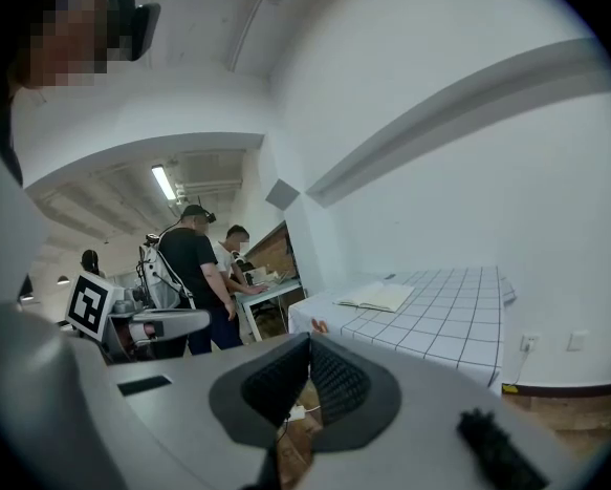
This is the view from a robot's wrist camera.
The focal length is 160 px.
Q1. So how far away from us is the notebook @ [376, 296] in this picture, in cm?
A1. 56.8 cm.

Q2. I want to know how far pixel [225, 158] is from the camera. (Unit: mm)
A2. 2694 mm.

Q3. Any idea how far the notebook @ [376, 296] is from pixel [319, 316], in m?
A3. 0.240 m.

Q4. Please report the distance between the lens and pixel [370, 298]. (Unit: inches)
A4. 22.5 in.

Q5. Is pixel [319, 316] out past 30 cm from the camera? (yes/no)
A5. Yes.

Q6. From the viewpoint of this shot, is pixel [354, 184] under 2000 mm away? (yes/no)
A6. Yes.

